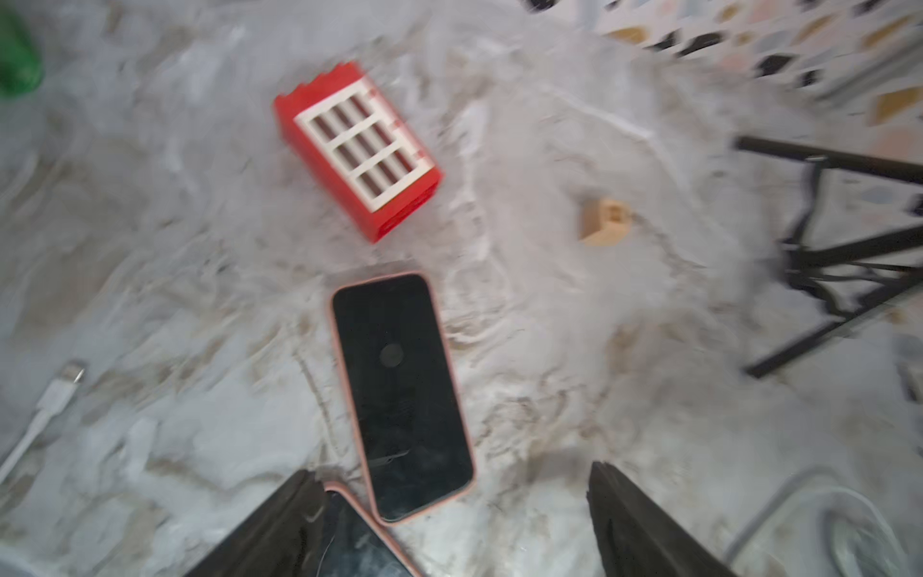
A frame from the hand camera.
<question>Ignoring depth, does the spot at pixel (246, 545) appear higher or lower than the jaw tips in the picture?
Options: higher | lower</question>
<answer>lower</answer>
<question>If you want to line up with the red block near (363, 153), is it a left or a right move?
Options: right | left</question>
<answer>left</answer>
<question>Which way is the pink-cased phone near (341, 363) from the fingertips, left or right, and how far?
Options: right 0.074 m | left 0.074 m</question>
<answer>left 0.074 m</answer>
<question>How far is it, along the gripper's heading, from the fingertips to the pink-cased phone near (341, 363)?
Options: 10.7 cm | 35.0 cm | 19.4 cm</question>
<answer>10.7 cm</answer>
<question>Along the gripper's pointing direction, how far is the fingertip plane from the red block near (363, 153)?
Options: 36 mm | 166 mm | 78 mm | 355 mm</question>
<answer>166 mm</answer>
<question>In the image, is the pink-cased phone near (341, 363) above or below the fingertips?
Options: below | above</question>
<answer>above</answer>
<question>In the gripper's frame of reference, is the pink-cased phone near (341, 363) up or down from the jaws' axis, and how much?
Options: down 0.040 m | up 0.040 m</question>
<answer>down 0.040 m</answer>
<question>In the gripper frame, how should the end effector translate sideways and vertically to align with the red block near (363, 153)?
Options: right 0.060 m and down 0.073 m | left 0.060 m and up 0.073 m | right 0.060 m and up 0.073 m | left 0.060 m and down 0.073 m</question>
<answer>left 0.060 m and up 0.073 m</answer>
